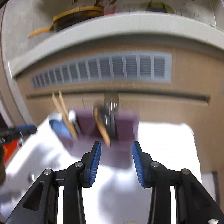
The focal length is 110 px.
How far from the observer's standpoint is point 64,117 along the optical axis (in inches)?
9.48

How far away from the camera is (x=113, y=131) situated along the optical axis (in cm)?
22.5

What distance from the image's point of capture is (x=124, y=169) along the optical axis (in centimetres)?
20.7

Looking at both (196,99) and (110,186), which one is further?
(196,99)

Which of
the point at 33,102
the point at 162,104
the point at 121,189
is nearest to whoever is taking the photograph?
the point at 121,189

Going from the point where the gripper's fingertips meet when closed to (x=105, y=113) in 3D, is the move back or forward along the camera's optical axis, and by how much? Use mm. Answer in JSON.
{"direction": "forward", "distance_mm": 91}

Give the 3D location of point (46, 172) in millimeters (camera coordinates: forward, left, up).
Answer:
(61, 51, -45)

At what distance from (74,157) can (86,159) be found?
0.199 metres

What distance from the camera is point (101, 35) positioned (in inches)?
8.52

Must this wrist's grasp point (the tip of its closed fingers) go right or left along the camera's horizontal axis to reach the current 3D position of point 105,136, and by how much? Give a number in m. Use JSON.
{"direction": "left", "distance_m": 0.021}

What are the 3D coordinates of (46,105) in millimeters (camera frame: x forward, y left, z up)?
(457, 326, 34)

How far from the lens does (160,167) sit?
6.8 centimetres

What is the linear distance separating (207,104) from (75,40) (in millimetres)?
441

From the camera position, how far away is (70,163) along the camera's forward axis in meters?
0.244

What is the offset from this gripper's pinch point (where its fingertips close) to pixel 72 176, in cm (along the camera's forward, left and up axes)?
(-6.7, 3.5, -0.2)

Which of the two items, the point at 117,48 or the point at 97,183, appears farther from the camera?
the point at 117,48

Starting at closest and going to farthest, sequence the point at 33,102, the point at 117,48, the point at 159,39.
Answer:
the point at 159,39
the point at 117,48
the point at 33,102

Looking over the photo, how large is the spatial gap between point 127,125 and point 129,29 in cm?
22.5

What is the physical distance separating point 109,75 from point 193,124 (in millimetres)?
327

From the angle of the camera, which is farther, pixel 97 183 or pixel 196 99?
pixel 196 99

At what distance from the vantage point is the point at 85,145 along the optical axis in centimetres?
18.7

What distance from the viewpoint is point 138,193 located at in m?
0.162

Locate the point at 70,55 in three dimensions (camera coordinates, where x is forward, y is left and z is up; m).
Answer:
(0.288, 0.137, 0.185)

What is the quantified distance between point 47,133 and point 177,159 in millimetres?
449

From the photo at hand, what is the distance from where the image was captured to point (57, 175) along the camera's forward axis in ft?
0.211

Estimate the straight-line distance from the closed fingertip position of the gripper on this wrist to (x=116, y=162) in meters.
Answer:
0.088

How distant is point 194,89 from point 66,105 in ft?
1.525
